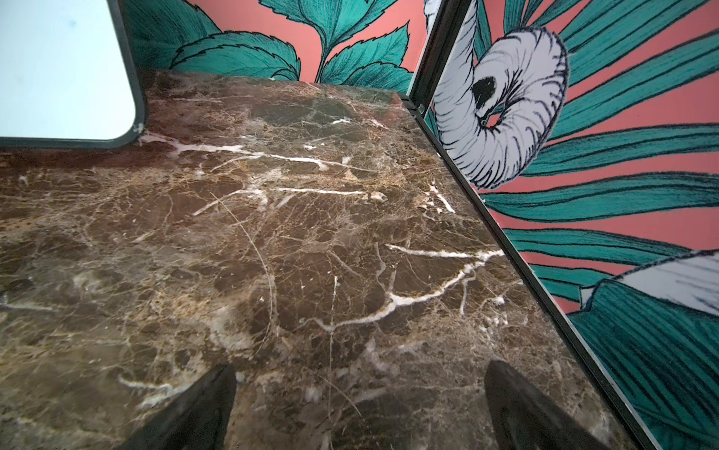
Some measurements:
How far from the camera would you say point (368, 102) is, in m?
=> 0.368 m.
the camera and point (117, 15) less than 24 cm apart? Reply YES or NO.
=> YES.
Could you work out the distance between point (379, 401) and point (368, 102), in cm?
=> 34.8 cm.
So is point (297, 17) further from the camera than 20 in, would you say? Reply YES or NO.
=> NO.
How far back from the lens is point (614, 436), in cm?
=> 16.4 cm.
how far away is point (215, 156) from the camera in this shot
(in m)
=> 0.241 m.
